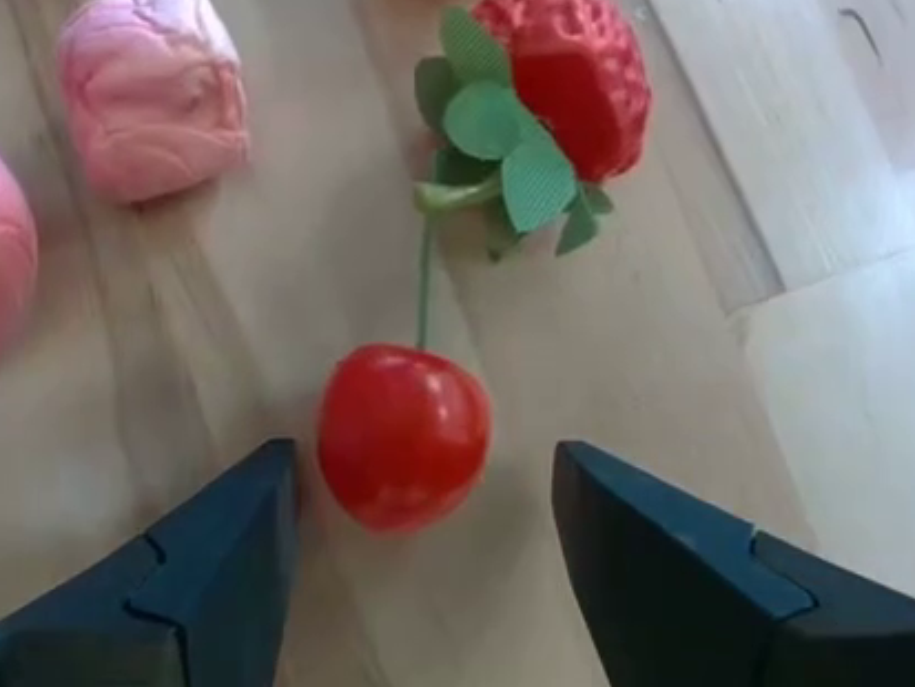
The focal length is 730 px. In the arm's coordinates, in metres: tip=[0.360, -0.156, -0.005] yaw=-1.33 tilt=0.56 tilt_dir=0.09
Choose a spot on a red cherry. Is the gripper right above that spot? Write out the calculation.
Red cherry: pixel (406, 415)
Where the gripper would land: (445, 469)
Error right in the picture ≈ -0.009 m
Error up in the picture ≈ 0.006 m
Picture right, in the arm's axes = (cos(yaw), sin(yaw)) = (cos(-1.33), sin(-1.33)) = (0.238, -0.971)
Picture up, in the arm's axes = (-sin(yaw), cos(yaw)) = (0.971, 0.238)
Move = error right × picture right + error up × picture up = -0.009 × (0.238, -0.971) + 0.006 × (0.971, 0.238) = (0.004, 0.010) m
New position = tip + move = (0.360, -0.156) + (0.004, 0.010) = (0.364, -0.146) m
Length of the move = √(0.004² + 0.010²) = 0.011 m
Lined up (within 0.02 m)? 0.011 < 0.02, so yes
